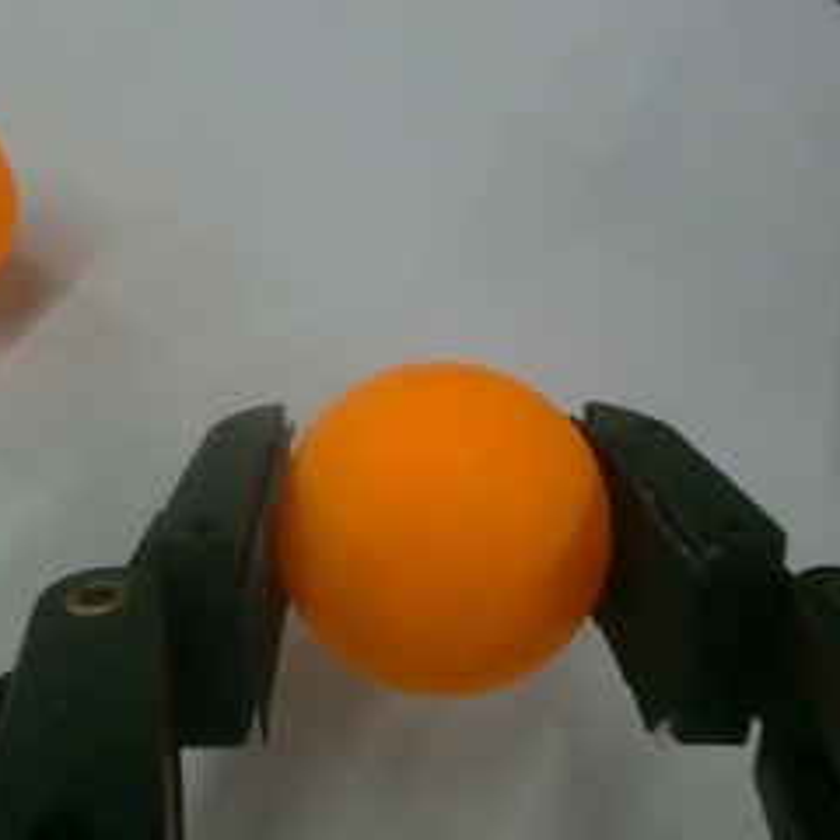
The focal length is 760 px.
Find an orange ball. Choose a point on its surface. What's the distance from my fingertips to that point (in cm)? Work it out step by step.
Where the fingertips would meet: at (425, 470), depth: about 11.4 cm
Orange ball: at (446, 519), depth: about 6.9 cm
Forward = object depth - fingertip depth = 6.9 - 11.4 = -4.5 cm
Right of the fingertips: about -0.2 cm
Down from the fingertips: about 0.2 cm
Straight-line distance = sqrt(forward^2 + right^2 + down^2) = sqrt((-4.5)^2 + (-0.2)^2 + 0.2^2) = 4.5 cm
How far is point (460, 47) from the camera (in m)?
0.22
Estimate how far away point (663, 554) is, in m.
0.07
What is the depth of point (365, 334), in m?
0.16
